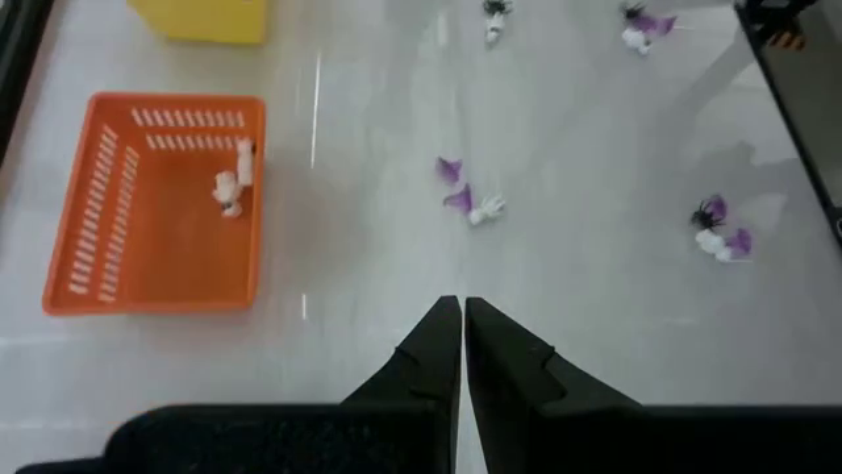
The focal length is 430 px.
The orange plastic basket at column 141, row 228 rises 57 millimeters from the tabletop.
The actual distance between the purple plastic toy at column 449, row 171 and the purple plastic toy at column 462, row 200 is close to 29 millimeters.
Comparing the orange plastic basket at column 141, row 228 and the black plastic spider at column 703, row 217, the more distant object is the black plastic spider.
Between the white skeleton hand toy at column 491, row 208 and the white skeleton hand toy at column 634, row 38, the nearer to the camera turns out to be the white skeleton hand toy at column 491, row 208.
